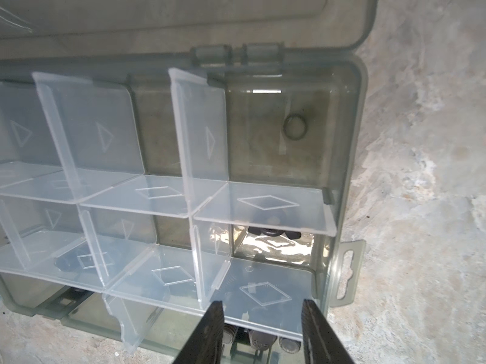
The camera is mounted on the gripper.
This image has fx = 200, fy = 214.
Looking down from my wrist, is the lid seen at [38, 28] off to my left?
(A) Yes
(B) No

(A)

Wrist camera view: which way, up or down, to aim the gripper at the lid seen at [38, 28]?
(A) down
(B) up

(B)

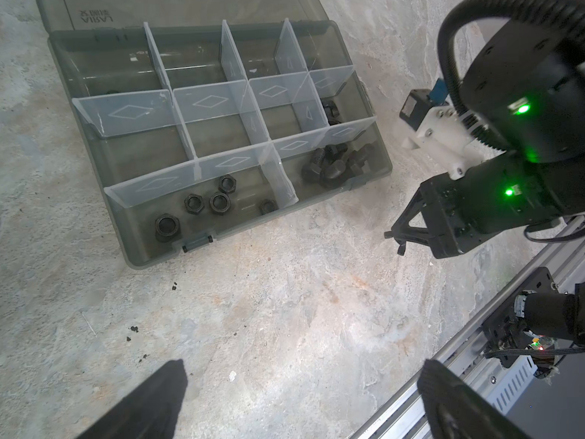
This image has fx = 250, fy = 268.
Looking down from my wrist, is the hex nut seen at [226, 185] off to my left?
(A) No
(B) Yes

(B)

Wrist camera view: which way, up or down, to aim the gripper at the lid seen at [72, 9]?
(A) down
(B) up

(B)

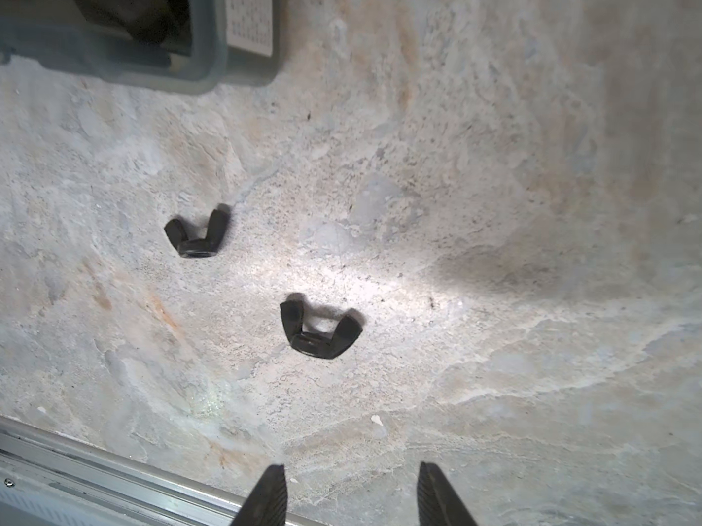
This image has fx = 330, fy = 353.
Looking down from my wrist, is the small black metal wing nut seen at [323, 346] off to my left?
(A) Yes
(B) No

(A)

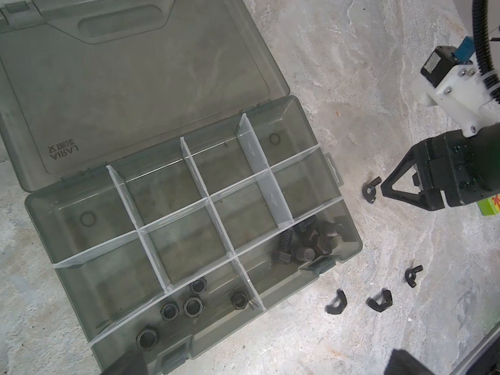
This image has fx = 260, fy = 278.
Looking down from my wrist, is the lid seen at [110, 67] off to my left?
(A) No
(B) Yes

(B)

